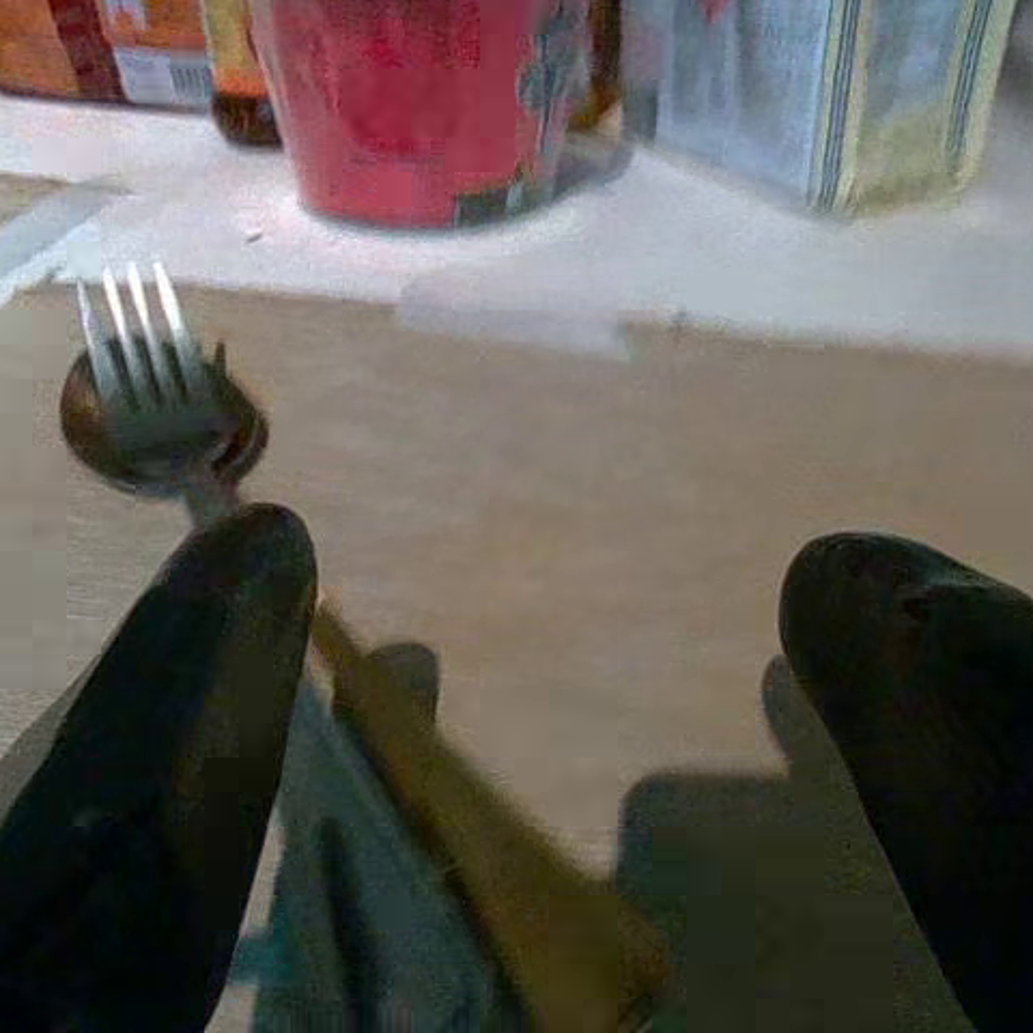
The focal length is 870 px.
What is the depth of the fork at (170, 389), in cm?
19.8
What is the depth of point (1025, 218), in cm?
30.0
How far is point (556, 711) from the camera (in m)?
0.14
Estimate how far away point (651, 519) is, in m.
0.17
